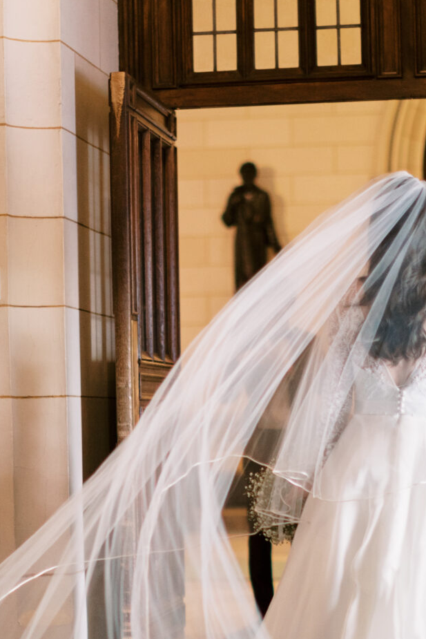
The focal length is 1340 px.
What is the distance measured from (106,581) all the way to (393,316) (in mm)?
1077

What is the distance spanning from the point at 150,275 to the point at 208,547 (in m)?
2.40

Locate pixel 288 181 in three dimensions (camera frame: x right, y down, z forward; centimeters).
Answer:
(71, -129, 1277)

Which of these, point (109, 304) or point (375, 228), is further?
point (109, 304)

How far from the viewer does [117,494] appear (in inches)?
138

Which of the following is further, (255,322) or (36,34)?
(36,34)

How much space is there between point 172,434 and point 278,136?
938cm

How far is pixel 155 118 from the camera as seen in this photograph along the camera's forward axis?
5885mm

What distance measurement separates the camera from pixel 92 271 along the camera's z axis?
18.6 ft

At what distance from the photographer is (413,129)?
45.4 ft

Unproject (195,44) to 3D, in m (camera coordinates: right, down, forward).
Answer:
(-0.08, -1.27, 6.38)

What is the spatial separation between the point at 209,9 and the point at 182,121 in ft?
21.4

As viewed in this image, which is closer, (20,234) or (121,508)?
(121,508)

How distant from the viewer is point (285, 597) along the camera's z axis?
3.80 metres

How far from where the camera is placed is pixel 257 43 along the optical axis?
20.8 feet

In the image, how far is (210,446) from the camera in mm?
3615

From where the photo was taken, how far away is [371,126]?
13.5 metres

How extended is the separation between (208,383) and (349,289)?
1.56 ft

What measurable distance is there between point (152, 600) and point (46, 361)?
2007mm

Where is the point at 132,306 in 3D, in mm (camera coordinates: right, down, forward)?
(-323, -50, 5405)

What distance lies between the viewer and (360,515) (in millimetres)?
3737
